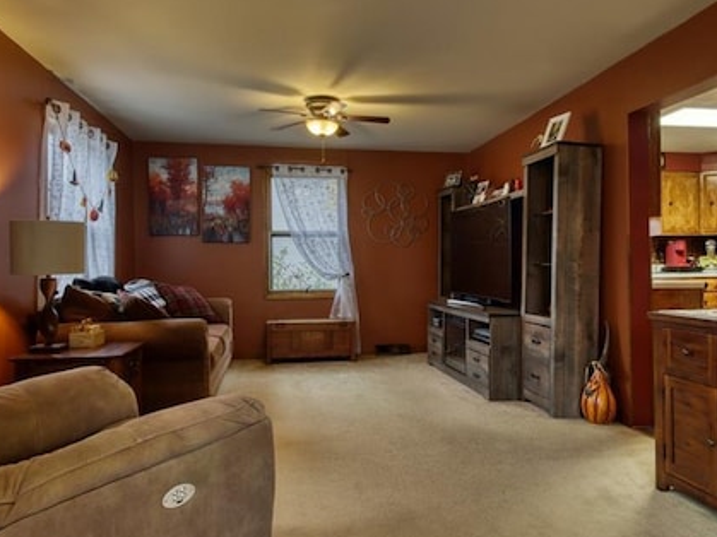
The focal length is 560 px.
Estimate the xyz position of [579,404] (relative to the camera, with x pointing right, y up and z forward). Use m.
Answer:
(1.53, -0.94, 3.77)

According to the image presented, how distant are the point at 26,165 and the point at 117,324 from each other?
3.68ft

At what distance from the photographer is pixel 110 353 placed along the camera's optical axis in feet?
9.81

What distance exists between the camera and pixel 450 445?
128 inches

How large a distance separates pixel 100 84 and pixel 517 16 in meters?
3.05

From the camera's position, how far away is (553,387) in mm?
3811

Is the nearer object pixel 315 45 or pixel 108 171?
pixel 315 45

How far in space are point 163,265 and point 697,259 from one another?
233 inches

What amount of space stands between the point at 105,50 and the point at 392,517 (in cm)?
318

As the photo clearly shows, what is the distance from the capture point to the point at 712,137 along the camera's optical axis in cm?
551

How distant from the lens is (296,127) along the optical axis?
551 centimetres

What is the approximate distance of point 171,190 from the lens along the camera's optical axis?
6.27m

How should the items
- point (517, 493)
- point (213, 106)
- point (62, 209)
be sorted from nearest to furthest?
point (517, 493)
point (62, 209)
point (213, 106)

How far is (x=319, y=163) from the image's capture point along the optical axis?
6488mm

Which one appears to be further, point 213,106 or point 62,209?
point 213,106

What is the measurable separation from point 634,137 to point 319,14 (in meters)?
2.14

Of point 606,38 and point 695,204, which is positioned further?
point 695,204

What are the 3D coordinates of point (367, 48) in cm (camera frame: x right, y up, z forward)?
(6, 136, 346)

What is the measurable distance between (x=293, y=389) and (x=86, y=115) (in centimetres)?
286

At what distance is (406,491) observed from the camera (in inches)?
103

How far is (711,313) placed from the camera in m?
2.41

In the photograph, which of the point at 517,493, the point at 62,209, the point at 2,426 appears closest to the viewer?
the point at 2,426

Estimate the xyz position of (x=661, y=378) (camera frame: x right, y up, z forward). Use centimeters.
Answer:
(144, -52, 256)
